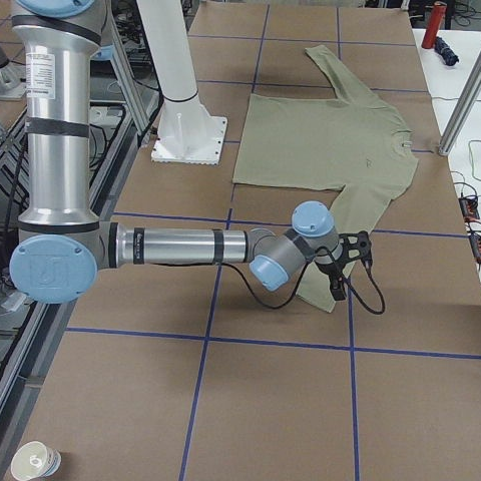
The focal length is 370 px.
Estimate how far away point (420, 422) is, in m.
0.904
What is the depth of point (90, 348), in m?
1.008
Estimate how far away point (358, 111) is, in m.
1.592
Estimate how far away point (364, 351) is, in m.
1.003
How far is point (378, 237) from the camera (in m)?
1.221
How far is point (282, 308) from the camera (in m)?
1.068
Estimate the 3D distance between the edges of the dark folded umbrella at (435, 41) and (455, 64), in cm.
20.6
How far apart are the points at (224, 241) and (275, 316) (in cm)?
35.1
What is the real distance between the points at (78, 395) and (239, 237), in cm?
59.0
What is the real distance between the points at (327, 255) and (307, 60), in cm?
140.2
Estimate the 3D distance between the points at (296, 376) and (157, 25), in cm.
104.9
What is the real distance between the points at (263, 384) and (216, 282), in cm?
32.9
